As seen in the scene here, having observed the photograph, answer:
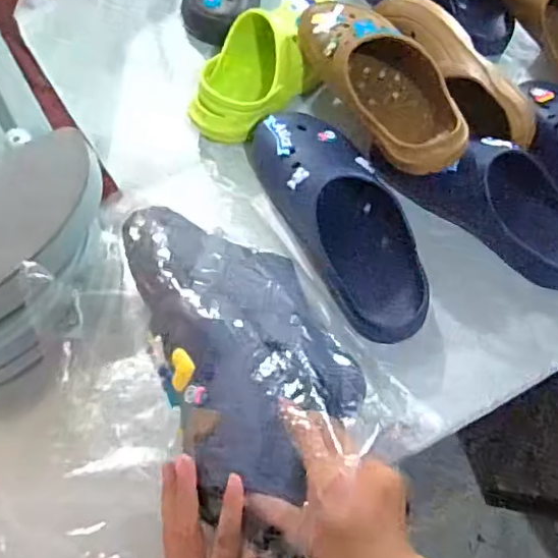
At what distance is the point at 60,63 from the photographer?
791 mm

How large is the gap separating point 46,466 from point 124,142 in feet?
1.27

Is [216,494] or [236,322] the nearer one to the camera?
[216,494]

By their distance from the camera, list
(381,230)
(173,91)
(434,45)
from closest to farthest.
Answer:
(381,230) < (434,45) < (173,91)

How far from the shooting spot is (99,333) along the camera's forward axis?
56.7 centimetres

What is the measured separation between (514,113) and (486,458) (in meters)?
0.75

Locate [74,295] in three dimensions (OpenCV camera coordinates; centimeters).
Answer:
(-18.4, 1.2, 55.9)

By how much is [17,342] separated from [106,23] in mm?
502

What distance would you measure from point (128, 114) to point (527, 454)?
91.4cm

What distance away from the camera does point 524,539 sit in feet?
3.48

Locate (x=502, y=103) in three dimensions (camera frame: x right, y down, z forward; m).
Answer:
(0.260, -0.205, 0.627)

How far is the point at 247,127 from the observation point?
2.318 ft

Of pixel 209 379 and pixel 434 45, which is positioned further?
pixel 434 45

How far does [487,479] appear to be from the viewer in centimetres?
111.7

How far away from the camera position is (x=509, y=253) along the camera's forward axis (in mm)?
618

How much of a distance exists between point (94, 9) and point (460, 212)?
1.968 ft

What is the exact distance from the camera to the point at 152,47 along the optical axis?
2.676ft

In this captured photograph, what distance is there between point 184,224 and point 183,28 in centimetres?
41.4

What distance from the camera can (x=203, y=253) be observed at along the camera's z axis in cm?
53.7

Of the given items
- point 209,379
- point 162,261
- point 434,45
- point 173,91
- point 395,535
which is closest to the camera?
point 395,535

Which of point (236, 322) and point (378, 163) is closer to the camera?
point (236, 322)

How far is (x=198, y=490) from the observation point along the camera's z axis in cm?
43.3

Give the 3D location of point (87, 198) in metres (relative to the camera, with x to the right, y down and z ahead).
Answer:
(-0.185, -0.082, 0.586)
